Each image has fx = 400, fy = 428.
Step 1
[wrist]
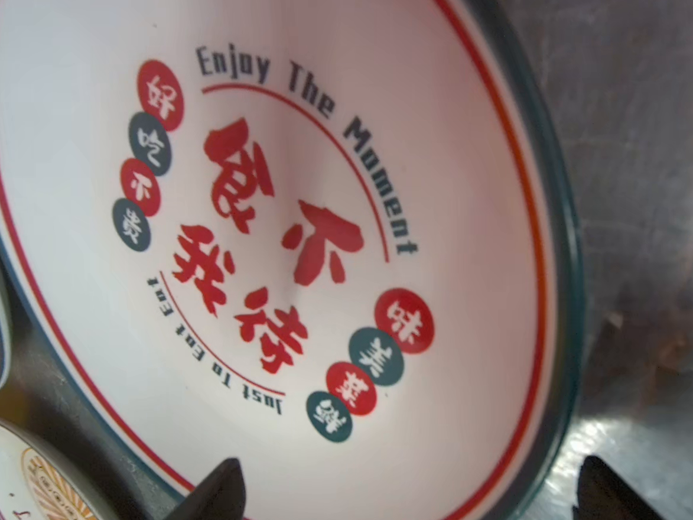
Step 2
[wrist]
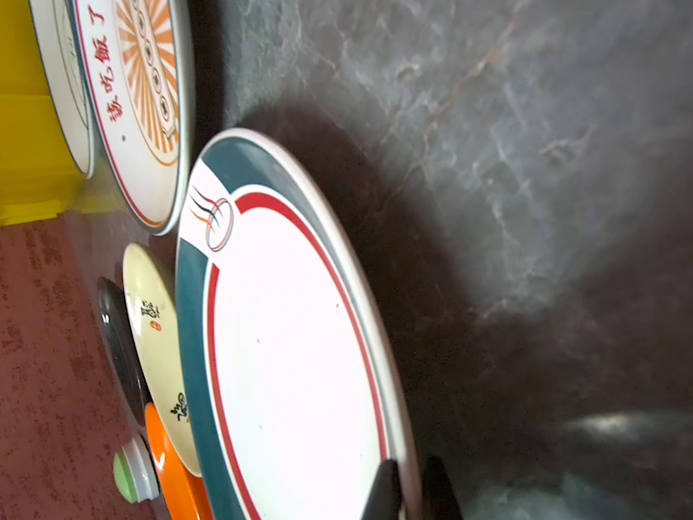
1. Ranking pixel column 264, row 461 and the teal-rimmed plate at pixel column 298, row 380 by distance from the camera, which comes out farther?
pixel column 264, row 461
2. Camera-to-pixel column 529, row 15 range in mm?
66
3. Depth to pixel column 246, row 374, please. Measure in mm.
188
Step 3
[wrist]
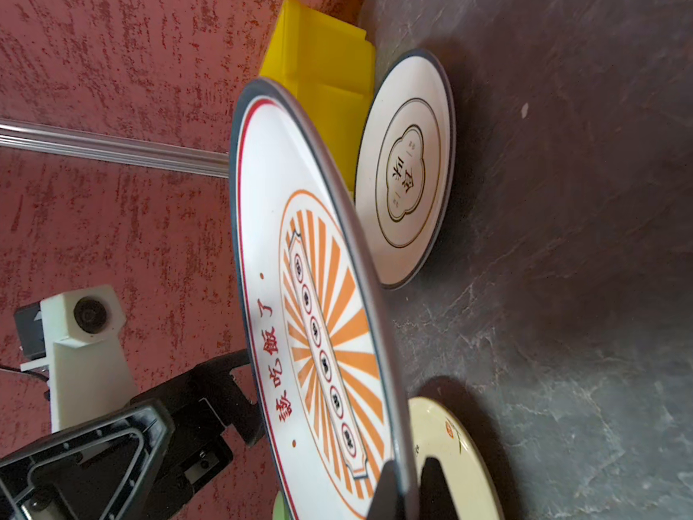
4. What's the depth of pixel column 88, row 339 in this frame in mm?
265
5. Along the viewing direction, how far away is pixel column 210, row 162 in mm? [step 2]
157
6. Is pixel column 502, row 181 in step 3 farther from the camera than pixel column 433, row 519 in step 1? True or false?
true
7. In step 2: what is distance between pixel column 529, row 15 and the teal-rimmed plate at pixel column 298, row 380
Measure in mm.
130
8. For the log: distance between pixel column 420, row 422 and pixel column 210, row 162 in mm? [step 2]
114
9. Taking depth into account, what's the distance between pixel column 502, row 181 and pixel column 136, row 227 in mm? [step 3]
761
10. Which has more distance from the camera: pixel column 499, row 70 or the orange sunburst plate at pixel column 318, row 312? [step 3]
pixel column 499, row 70
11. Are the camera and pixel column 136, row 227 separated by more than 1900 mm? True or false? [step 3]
false
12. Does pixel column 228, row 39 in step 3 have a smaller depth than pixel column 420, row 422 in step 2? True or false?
false
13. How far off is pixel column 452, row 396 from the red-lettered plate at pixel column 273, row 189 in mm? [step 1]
74
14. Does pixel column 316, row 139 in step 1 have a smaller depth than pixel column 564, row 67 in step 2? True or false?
false
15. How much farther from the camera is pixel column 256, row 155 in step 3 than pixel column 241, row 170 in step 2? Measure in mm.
34
